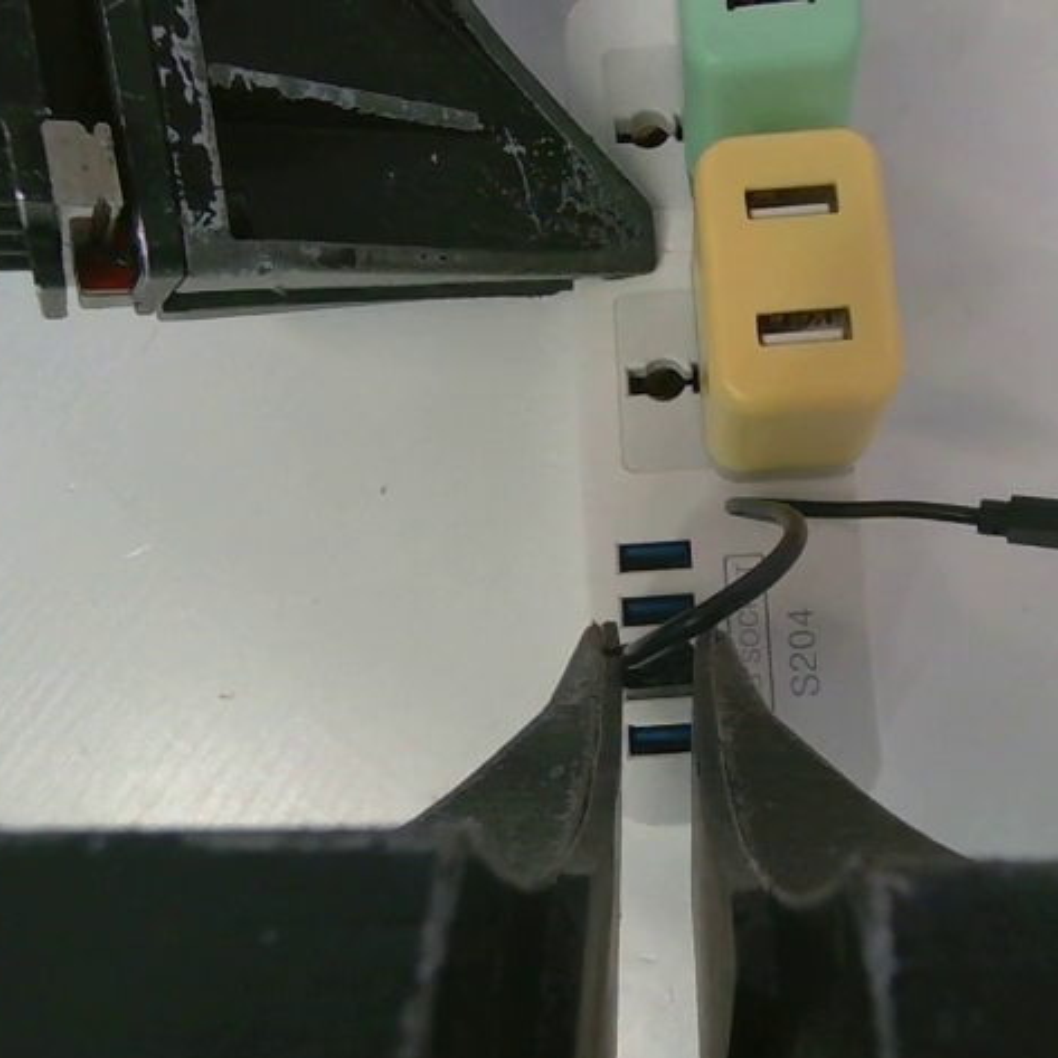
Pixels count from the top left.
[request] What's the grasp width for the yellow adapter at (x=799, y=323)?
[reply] about 0.025 meters
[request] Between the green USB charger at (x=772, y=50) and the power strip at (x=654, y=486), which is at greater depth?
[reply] the power strip
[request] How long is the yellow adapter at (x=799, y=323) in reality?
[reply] about 0.049 meters
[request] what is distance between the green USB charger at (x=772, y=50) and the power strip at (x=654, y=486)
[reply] about 0.071 meters
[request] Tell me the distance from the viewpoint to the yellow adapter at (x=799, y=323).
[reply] about 0.126 meters
